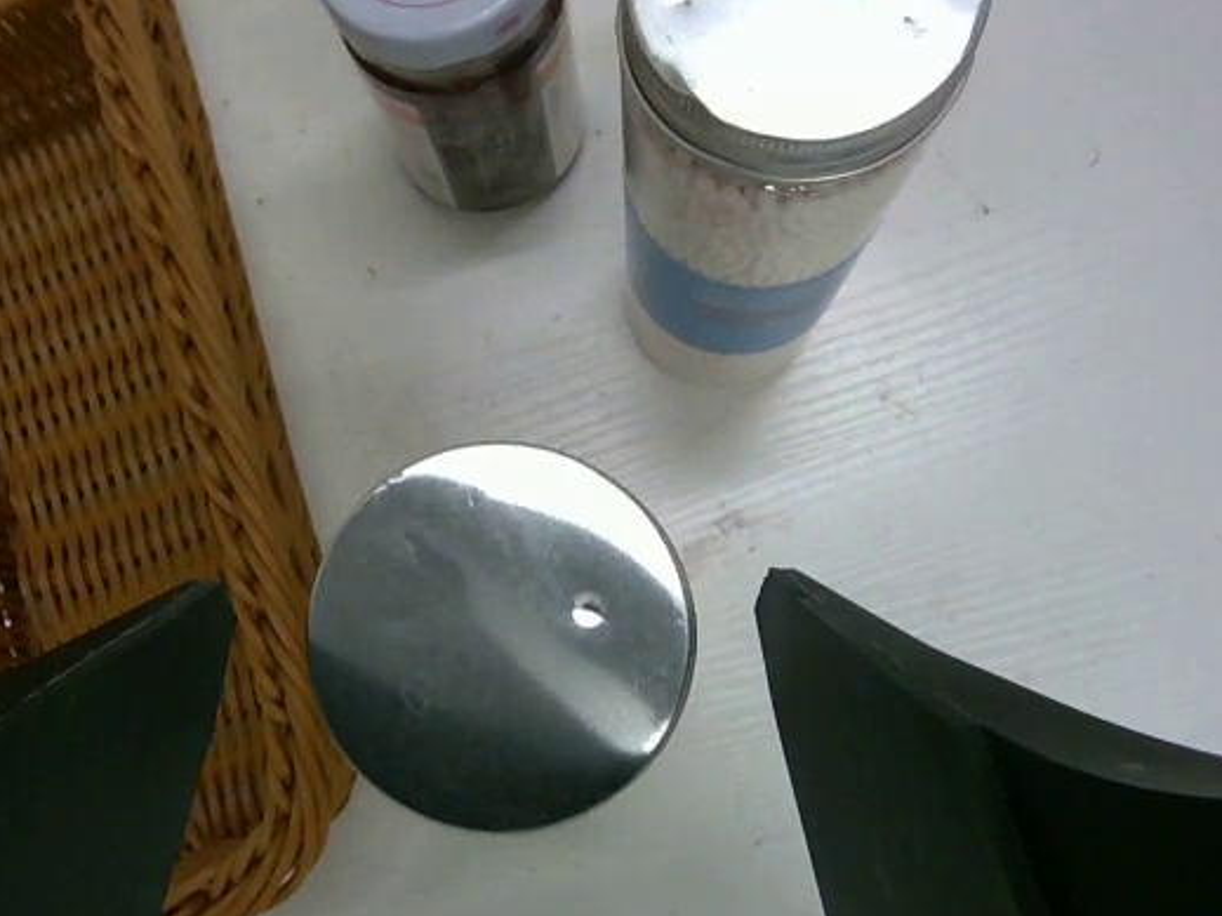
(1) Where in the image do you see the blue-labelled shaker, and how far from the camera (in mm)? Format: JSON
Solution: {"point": [801, 116], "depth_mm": 142}
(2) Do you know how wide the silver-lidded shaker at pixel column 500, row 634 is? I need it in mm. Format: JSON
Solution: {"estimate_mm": 55}
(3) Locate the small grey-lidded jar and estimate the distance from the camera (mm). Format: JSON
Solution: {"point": [443, 45], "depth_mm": 216}
